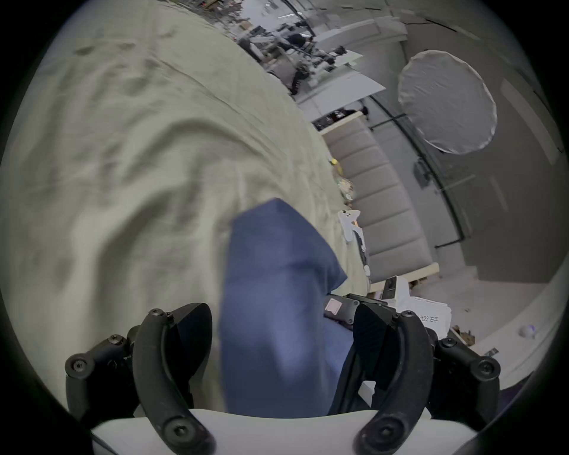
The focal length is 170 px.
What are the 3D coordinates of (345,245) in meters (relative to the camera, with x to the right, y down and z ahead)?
(0.184, 0.051, 0.492)

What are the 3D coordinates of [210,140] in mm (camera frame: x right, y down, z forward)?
(-75, -89, 144)

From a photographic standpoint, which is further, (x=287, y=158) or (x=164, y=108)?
(x=287, y=158)

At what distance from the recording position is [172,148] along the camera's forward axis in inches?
4.05

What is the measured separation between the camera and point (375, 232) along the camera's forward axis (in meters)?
0.828

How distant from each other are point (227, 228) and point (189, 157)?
0.225ft

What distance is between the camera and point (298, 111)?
0.773 metres

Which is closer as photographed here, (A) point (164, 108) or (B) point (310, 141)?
(A) point (164, 108)

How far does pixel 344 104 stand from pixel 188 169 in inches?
117.86

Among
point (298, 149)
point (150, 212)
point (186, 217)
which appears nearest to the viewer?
point (150, 212)

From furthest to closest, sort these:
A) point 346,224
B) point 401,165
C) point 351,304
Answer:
point 401,165, point 346,224, point 351,304

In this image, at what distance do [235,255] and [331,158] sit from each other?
962 mm

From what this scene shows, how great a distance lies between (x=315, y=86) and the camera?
2.733 m

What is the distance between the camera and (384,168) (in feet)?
2.779

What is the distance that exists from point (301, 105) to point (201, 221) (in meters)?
3.700

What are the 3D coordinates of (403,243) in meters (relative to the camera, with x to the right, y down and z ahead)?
(0.619, 0.080, 0.736)

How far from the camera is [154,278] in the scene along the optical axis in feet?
0.232

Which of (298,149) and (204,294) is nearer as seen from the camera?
(204,294)

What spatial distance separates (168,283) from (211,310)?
0.034 meters

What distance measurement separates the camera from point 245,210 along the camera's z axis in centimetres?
15.9

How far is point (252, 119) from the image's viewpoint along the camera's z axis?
25.0 cm

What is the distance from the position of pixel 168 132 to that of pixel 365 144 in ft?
3.745

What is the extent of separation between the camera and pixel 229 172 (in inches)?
6.14
